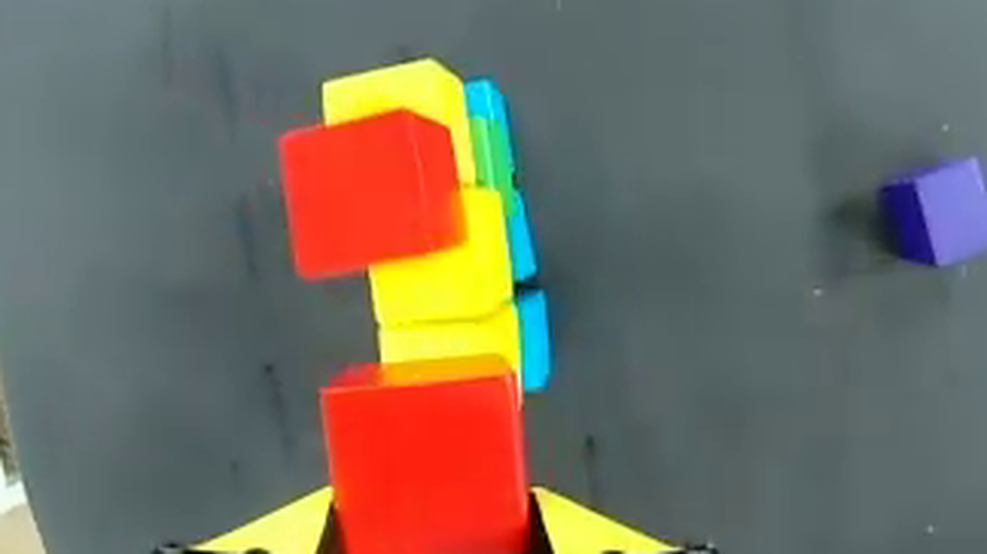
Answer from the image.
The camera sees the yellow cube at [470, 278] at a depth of 6 inches.
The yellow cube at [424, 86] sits 6 inches from the camera.
